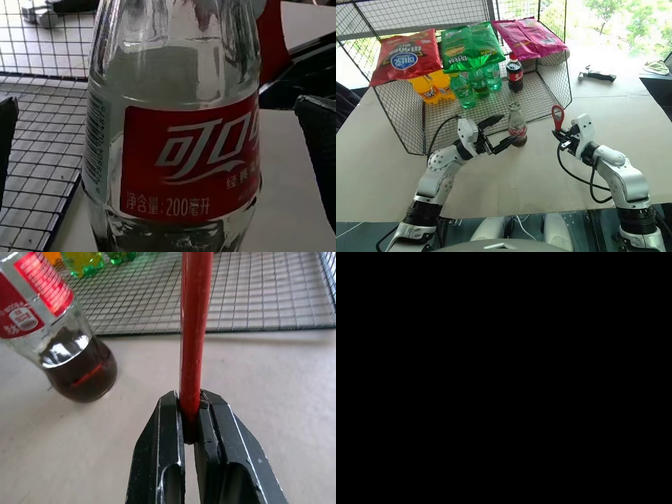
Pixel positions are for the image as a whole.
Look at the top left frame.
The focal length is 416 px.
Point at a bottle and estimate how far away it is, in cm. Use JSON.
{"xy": [171, 102], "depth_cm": 10.7}
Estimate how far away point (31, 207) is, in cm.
22.2
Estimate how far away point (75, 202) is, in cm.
22.7
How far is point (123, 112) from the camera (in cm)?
11.2
